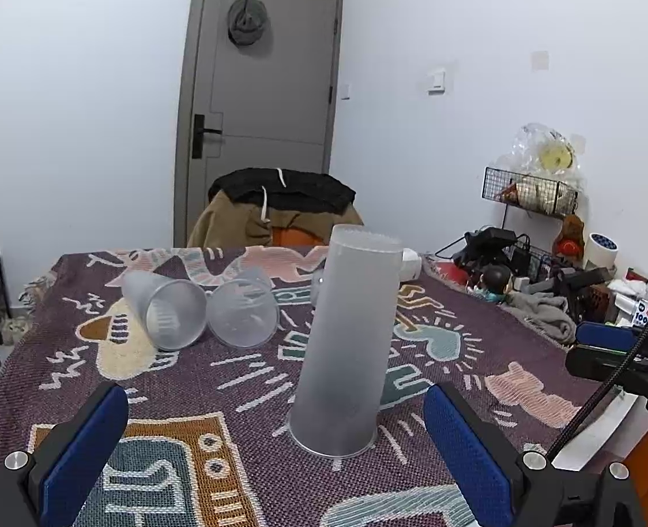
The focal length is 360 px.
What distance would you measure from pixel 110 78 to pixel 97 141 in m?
0.334

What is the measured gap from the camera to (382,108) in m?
1.592

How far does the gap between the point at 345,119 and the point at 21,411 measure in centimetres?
197.1

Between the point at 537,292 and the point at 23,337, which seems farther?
the point at 537,292

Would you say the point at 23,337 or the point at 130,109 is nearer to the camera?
the point at 23,337

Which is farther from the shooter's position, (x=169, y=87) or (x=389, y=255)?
(x=169, y=87)

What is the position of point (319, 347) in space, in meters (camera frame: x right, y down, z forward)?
(-0.003, 0.062, 0.259)

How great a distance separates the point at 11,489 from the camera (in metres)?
0.041

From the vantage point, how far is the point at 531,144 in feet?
2.859

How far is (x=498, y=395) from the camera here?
37.5 centimetres

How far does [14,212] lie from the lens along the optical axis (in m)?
1.291

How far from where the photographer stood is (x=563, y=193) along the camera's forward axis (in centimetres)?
78.0

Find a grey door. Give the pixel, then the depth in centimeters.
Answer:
(265, 110), 180.1 centimeters

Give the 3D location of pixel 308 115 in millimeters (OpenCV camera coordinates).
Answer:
(-72, -850, 1926)

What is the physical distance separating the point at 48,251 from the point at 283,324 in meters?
1.679

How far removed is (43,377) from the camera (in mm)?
264

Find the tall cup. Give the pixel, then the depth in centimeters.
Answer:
(346, 352), 25.2 centimeters

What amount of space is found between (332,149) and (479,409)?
1.880m

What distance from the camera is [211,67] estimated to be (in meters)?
1.581
